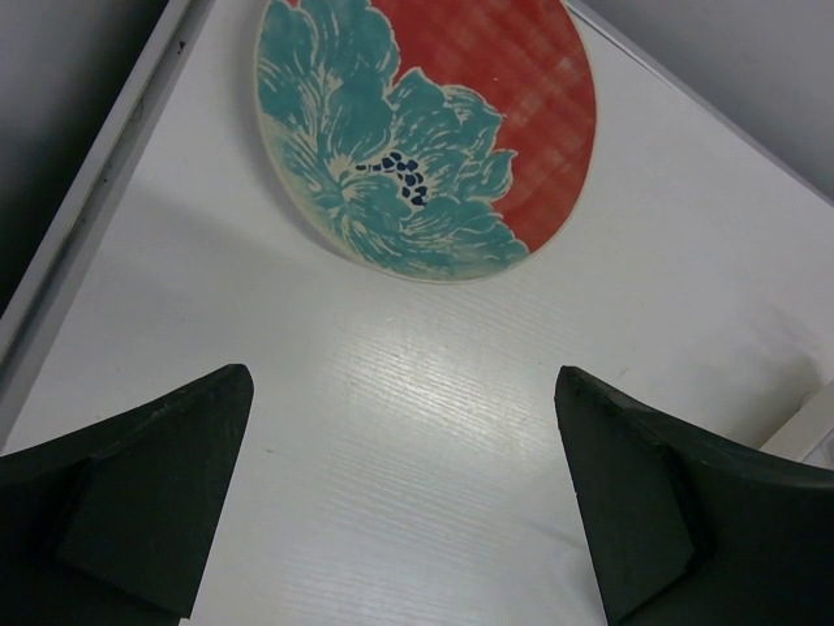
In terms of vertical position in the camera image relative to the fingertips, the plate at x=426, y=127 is further up.
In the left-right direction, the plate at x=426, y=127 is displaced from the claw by 1.0 centimeters to the right.
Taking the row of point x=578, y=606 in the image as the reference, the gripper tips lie above it.
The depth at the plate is 31.3 centimeters.
